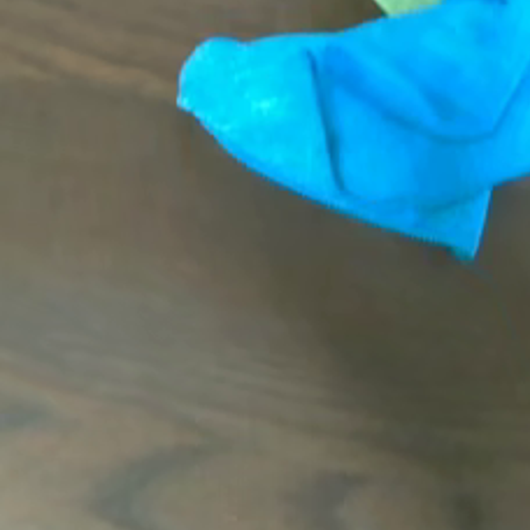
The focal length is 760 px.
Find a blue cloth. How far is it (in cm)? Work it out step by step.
Location: (389, 117)
Edges: (366, 24), (435, 241)
Size in the image = sqrt((435 - 366)^2 + (241 - 24)^2) = 228 px
Real size ≈ 13.3 cm
Distance from the camera = focal length * real size / size in the image = 760 * 13.3 / 228 = 44.3 cm
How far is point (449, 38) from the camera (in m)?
0.420
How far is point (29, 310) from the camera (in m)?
0.372
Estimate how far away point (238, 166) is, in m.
0.419
